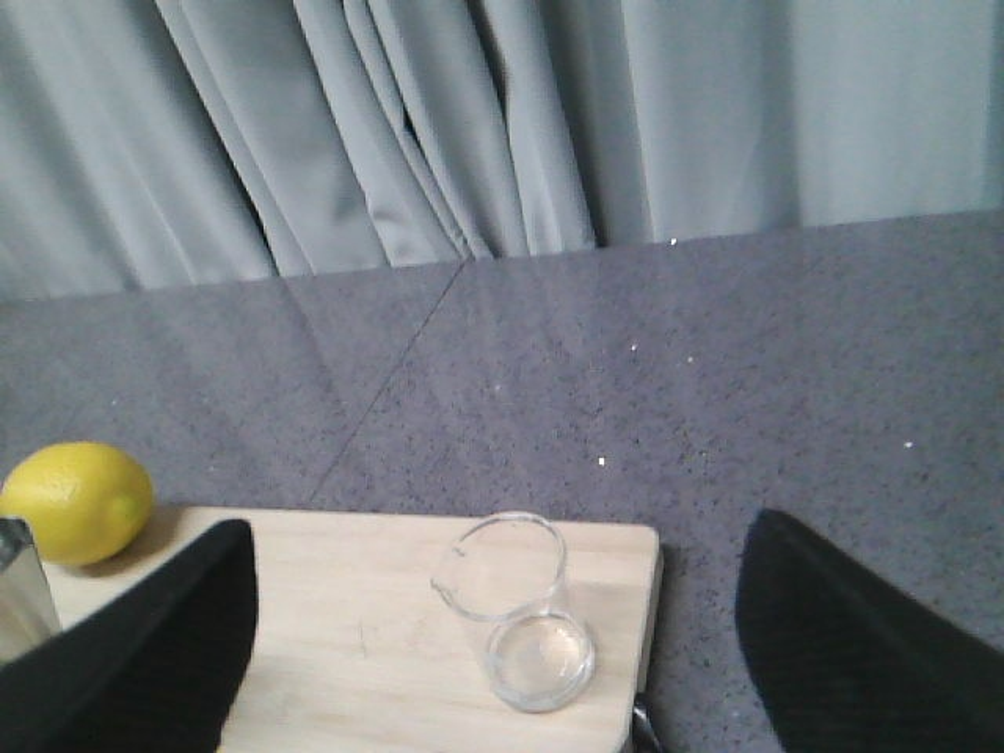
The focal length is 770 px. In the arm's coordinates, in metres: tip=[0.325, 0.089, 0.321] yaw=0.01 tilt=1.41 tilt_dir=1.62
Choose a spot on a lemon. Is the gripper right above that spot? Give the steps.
Lemon: at (82, 494)
Where the gripper would land: below the picture
Gap right in the picture ≈ -0.259 m
Gap up in the picture ≈ 0.234 m
Picture right, in the arm's axes = (cos(yaw), sin(yaw)) = (cos(0.01), sin(0.01)) = (1.000, 0.010)
Picture up, in the arm's axes = (-sin(yaw), cos(yaw)) = (-0.010, 1.000)
Move = gap right · picture right + gap up · picture up = -0.259 · (1.000, 0.010) + 0.234 · (-0.010, 1.000) = (-0.261, 0.231) m
New position = tip + move = (0.325, 0.089) + (-0.261, 0.231) = (0.064, 0.320) m
Length of the move = √((-0.261)² + 0.231²) = 0.349 m
Lined up (within 0.02 m)? 0.349 ≥ 0.02, so no
